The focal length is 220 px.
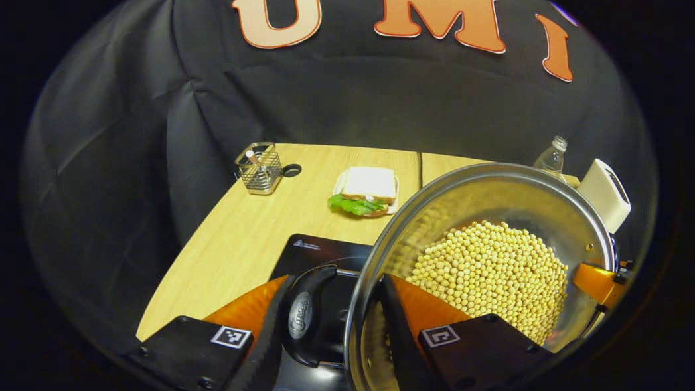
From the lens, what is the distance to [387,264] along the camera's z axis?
13.9 centimetres

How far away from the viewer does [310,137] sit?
685 millimetres

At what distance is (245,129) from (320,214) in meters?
0.566

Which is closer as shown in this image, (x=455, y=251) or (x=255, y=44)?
(x=455, y=251)

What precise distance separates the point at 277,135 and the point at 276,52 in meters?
0.349

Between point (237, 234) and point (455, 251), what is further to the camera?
point (237, 234)

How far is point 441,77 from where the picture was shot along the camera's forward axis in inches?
16.42

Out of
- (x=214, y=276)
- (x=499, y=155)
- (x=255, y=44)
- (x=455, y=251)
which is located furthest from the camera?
(x=499, y=155)

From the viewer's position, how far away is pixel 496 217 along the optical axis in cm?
18.5

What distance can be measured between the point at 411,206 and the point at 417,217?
0.055ft

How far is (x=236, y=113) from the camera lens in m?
0.663

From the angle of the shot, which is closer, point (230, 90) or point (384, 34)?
point (384, 34)

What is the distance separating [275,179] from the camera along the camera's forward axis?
0.488 meters

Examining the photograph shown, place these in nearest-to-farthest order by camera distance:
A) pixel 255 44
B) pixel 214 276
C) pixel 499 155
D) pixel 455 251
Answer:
pixel 455 251
pixel 214 276
pixel 255 44
pixel 499 155

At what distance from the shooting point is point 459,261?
16.4 cm

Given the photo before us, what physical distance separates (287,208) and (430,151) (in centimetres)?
46.5

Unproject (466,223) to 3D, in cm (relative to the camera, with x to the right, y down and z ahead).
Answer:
(12.1, 3.3, 18.9)

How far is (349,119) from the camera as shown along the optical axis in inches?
23.34

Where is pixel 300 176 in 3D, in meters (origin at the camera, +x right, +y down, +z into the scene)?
(-0.117, -0.054, 0.514)

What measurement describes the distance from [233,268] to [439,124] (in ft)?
2.068

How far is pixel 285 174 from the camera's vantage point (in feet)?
1.722

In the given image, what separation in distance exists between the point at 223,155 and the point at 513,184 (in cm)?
99.3

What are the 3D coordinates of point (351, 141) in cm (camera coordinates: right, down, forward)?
(1.4, -19.6, 66.2)
